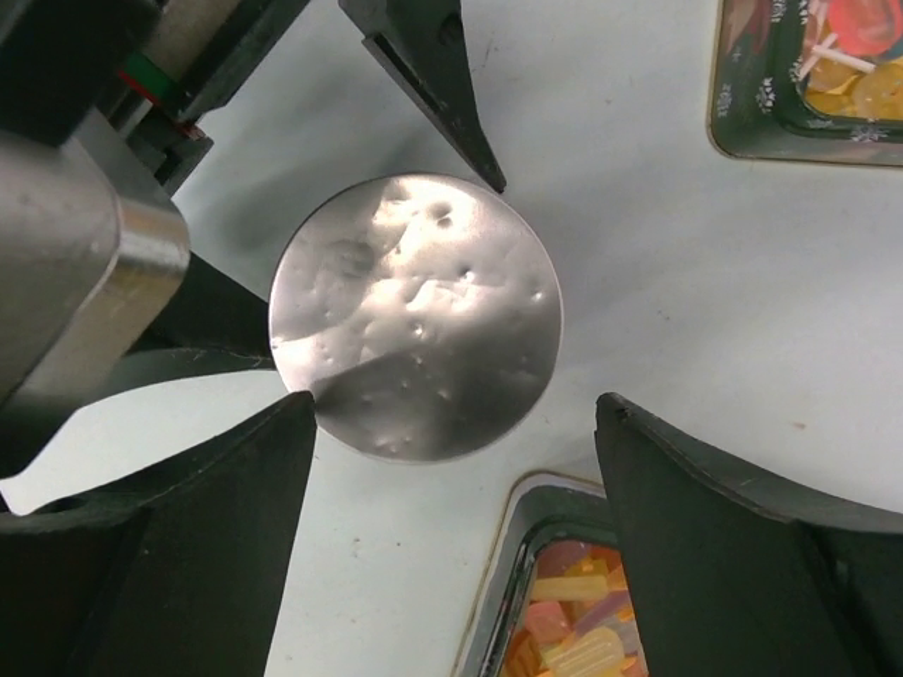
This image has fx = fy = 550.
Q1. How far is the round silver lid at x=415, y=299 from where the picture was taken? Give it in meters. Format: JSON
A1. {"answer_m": 0.150}

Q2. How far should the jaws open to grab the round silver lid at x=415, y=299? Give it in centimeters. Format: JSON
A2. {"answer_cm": 8.0}

